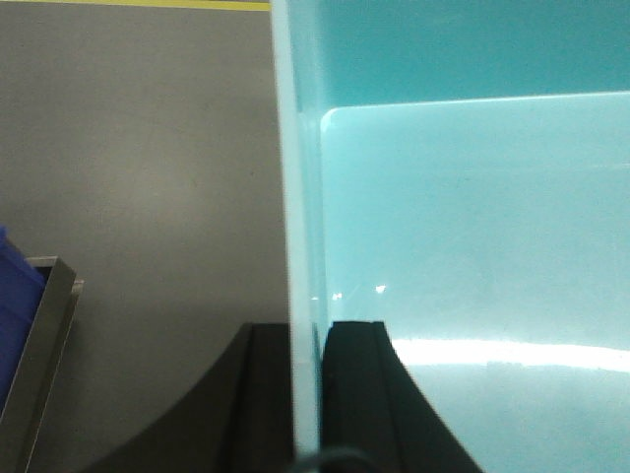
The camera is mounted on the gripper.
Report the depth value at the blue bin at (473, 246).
0.199 metres
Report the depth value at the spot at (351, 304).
0.198 metres
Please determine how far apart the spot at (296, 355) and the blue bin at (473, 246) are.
0.133 metres
